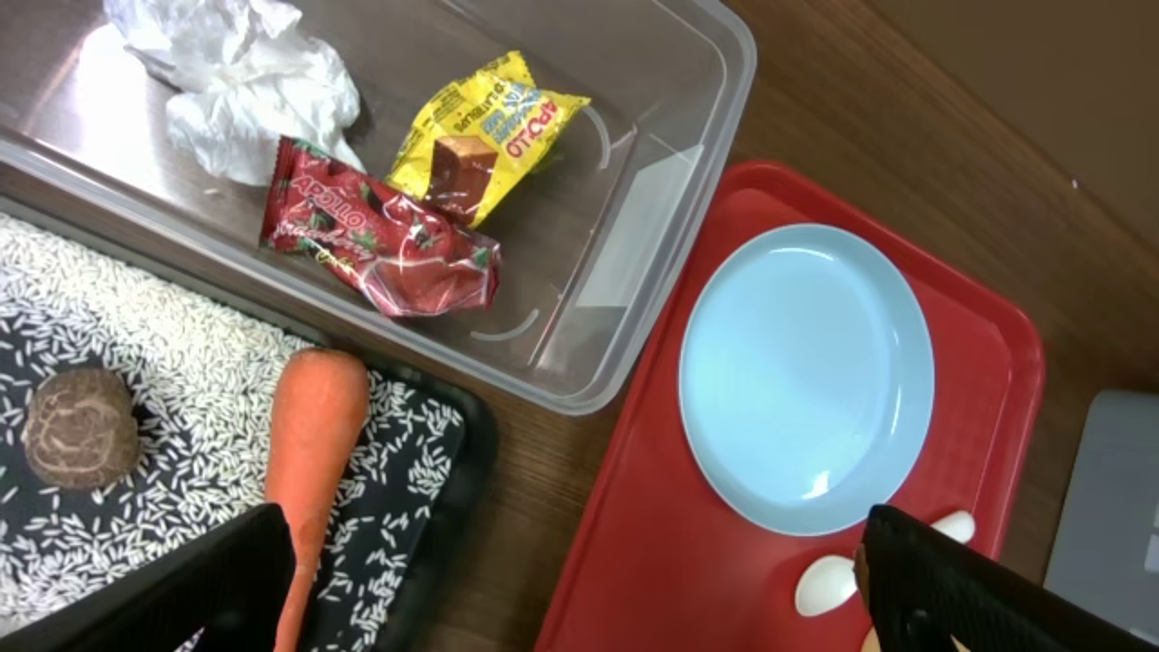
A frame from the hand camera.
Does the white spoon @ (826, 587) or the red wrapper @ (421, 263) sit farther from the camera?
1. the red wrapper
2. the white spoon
2
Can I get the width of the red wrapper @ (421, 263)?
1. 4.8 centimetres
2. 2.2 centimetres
1
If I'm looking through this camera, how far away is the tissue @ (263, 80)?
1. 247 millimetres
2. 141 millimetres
1
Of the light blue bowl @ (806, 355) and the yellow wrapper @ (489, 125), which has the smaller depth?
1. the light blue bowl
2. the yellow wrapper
2
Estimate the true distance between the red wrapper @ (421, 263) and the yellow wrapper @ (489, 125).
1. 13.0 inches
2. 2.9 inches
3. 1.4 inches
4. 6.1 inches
2
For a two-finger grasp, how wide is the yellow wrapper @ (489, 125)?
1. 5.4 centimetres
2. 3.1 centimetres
1
